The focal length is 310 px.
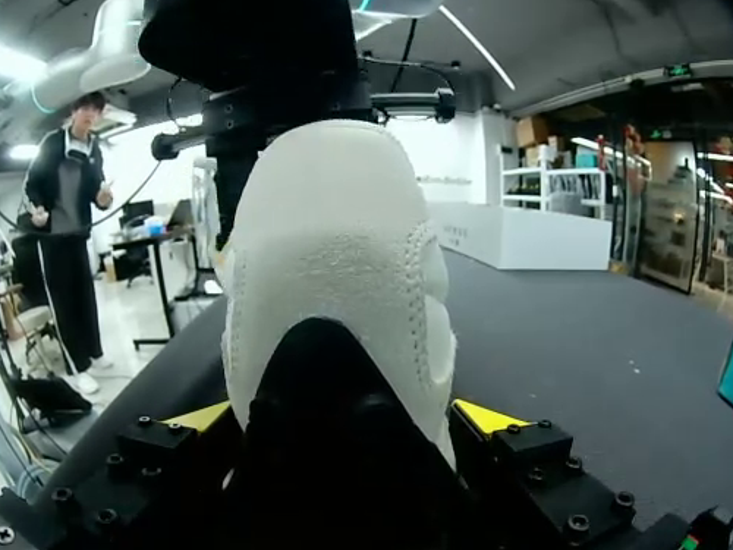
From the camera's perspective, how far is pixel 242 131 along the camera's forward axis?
12.2 centimetres

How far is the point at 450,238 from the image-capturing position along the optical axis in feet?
2.17

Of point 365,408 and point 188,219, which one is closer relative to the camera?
point 365,408

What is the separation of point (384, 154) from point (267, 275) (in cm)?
4.9

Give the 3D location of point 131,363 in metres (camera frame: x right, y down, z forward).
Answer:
(-1.502, 0.539, 1.508)

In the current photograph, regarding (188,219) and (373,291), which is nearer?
(373,291)

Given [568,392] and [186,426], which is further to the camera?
[568,392]

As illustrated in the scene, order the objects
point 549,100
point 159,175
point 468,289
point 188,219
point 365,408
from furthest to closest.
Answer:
point 159,175
point 549,100
point 188,219
point 468,289
point 365,408

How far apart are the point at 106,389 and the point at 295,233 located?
193.4 centimetres

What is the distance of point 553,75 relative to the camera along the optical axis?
2948 mm

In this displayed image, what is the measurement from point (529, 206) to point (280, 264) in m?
5.03

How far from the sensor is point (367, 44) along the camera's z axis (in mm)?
3620

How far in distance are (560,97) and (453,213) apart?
445.9cm

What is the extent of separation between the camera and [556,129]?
3963 mm

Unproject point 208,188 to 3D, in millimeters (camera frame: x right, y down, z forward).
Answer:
(-1069, -614, 1882)

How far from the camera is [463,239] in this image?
23.34 inches

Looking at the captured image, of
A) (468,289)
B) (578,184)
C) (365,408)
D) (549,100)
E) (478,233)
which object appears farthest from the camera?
(549,100)

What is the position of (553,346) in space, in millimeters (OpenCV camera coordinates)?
(146, 53, 205)

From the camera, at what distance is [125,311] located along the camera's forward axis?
95.81 inches

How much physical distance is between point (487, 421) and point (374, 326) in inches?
2.02

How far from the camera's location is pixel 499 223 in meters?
0.46

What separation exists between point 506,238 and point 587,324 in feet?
0.78

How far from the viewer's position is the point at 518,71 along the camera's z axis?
135.66 inches
